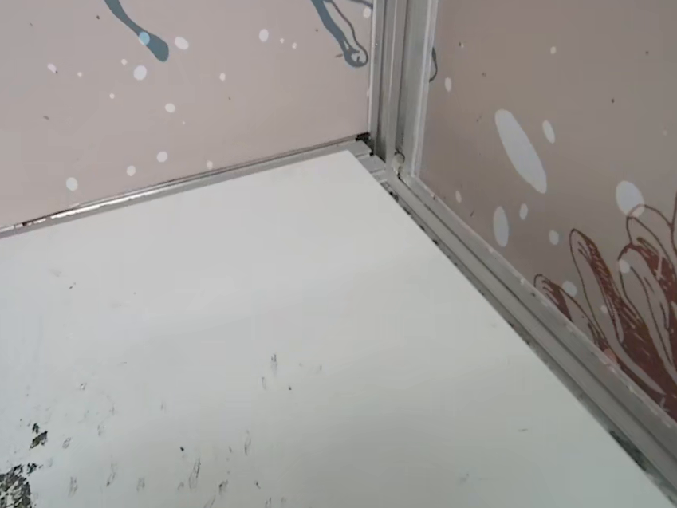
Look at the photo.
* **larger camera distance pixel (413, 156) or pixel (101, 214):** pixel (413, 156)
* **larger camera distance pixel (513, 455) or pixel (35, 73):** pixel (35, 73)
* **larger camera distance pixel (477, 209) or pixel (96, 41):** pixel (477, 209)
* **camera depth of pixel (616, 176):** 33.2 centimeters
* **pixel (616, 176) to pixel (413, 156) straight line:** 21.4 centimeters
